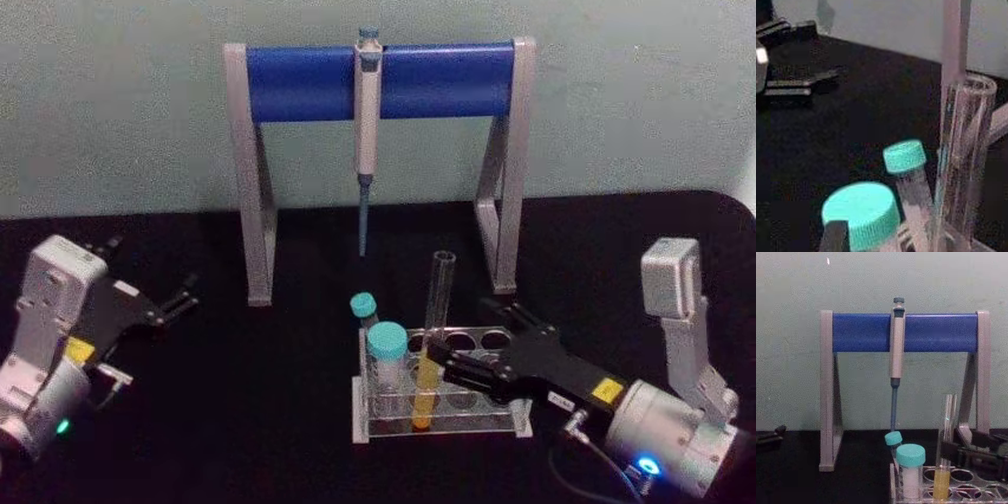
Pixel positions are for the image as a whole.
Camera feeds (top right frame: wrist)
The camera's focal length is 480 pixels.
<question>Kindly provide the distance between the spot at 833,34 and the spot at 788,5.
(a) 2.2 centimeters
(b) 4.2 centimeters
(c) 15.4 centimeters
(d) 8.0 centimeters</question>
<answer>c</answer>
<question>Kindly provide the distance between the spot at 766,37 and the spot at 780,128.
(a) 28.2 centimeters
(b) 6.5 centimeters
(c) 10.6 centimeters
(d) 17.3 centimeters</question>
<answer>d</answer>
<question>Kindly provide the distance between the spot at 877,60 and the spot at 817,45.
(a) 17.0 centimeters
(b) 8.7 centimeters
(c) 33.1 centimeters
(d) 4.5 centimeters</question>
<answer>a</answer>
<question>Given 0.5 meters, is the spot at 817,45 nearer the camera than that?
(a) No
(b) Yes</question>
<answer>a</answer>
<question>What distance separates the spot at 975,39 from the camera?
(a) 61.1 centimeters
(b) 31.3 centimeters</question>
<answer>a</answer>
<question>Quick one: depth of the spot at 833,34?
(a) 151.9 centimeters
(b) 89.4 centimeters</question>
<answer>b</answer>
